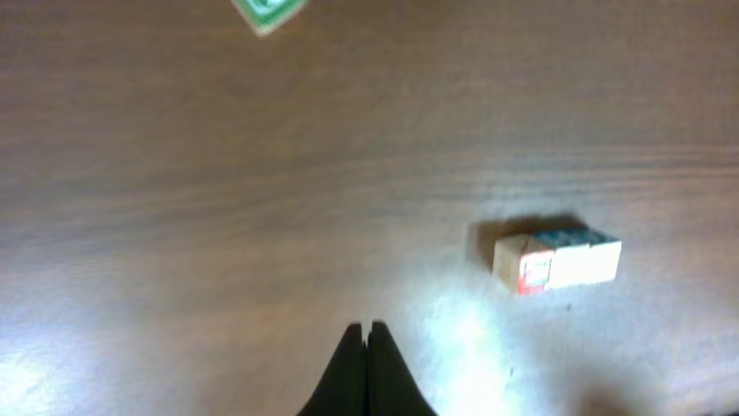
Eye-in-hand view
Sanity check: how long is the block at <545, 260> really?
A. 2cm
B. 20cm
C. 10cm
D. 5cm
C
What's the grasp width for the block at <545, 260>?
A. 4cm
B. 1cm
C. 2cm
A
